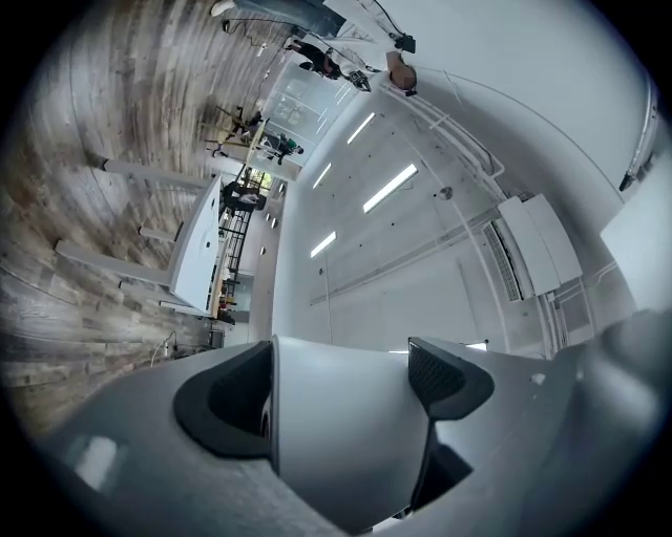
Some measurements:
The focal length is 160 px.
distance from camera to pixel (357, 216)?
403.1 cm.

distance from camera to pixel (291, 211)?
557.2 cm.

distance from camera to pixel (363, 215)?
381.8 cm.

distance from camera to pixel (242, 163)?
458.8 cm.

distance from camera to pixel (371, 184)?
385.2 cm.

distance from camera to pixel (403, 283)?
238.4 cm.

